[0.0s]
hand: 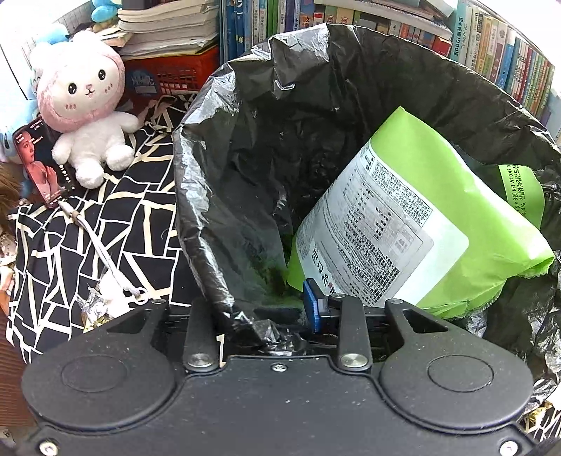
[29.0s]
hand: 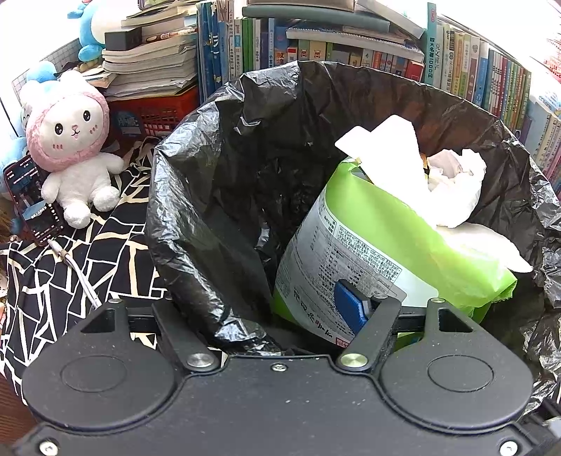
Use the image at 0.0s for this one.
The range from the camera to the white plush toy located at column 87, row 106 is 0.298 metres.
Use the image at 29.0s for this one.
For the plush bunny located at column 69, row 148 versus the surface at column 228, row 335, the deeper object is the plush bunny located at column 69, row 148.
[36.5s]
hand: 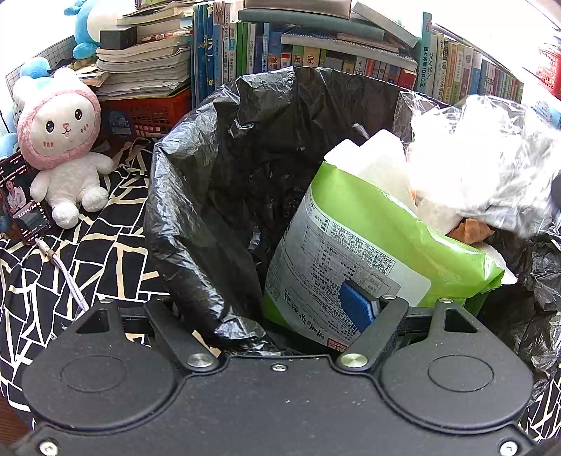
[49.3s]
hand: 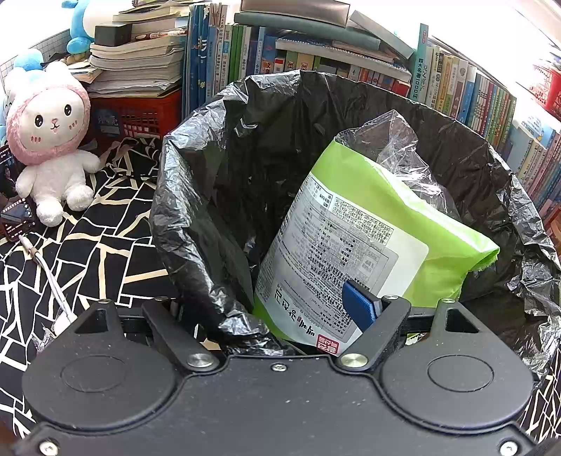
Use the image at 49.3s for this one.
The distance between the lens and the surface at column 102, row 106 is 0.399 metres.
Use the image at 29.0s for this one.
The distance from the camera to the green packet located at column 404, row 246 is 0.129 metres.
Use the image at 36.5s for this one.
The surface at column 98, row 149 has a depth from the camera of 0.481 metres.
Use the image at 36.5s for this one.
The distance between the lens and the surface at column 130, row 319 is 0.081 metres.
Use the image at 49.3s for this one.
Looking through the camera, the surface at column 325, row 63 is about 0.328 metres away.
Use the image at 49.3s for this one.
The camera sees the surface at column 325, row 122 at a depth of 0.247 metres.
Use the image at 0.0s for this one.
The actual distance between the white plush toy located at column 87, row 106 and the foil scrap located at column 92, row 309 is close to 0.302 metres.
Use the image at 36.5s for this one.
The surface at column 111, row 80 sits 0.361 metres from the camera.
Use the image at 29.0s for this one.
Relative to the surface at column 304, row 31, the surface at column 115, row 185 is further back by 0.115 metres.
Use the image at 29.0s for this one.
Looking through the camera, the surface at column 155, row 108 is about 0.409 metres away.
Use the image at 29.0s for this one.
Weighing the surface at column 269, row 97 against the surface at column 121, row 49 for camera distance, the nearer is the surface at column 269, row 97.
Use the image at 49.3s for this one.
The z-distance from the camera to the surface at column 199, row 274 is 0.084 metres.
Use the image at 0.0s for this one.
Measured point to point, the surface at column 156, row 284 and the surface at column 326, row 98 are 0.288 metres apart.
